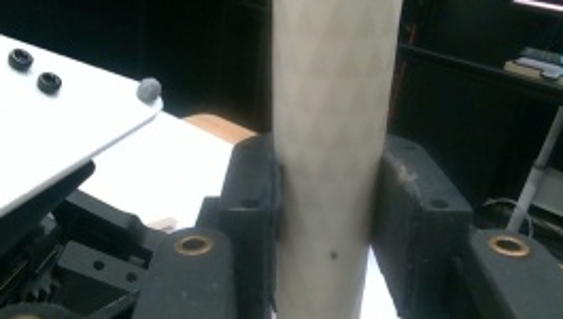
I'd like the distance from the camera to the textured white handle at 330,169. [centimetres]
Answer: Approximately 9.0 cm
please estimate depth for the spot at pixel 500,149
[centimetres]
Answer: Approximately 170.2 cm
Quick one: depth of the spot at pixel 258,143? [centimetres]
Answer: Approximately 10.6 cm
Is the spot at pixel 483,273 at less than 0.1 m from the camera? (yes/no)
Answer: Yes
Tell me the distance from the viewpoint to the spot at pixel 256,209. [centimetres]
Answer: Approximately 7.6 cm
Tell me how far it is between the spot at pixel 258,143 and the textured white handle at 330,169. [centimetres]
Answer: Approximately 2.3 cm
